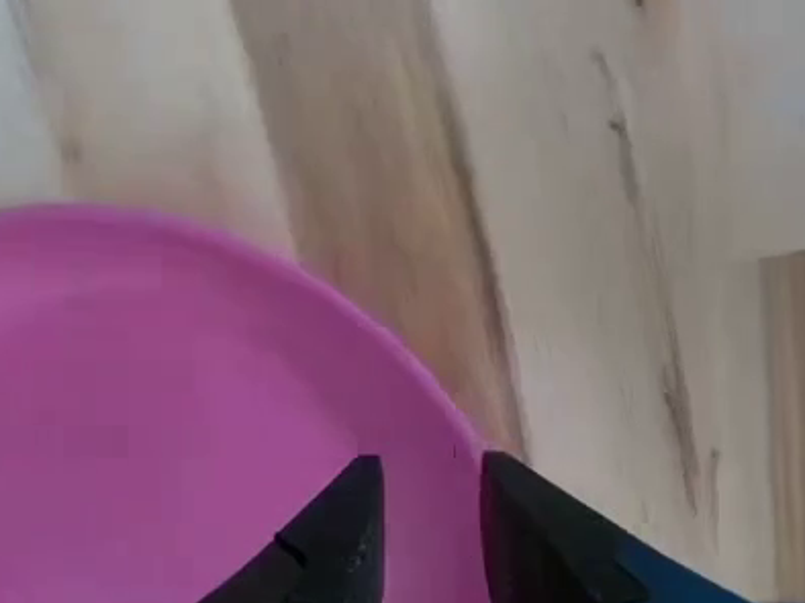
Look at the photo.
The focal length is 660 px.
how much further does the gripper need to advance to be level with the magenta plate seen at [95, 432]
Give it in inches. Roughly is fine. 2 inches from the fingertips.
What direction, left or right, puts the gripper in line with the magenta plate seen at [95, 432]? Looks like left.
